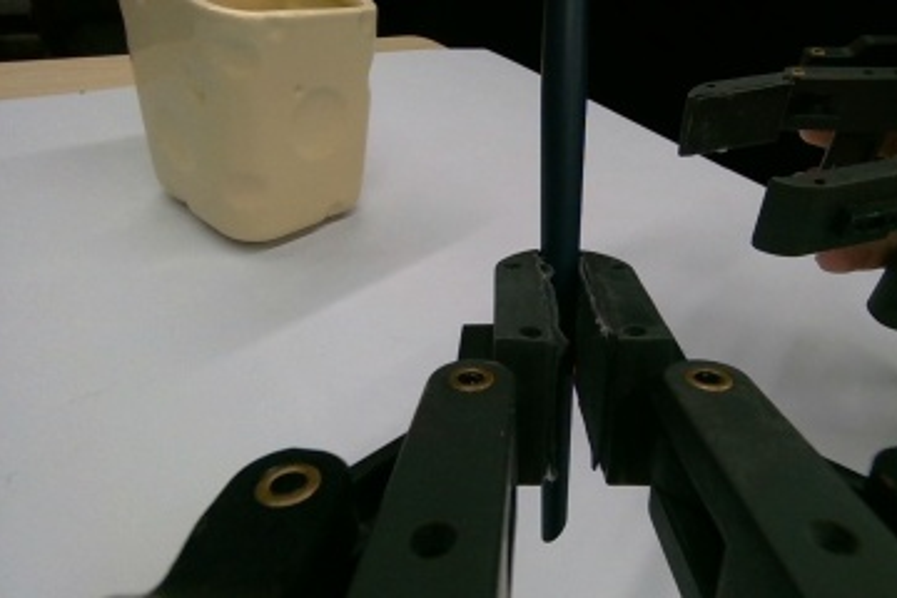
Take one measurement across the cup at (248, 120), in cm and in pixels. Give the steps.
Real span ~ 9.9 cm
Opposite edges: (143, 120), (367, 120)
Span in pixels = 367 - 143 = 224 px
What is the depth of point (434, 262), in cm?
29.2
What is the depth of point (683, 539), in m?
0.07
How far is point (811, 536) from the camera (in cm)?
4.8
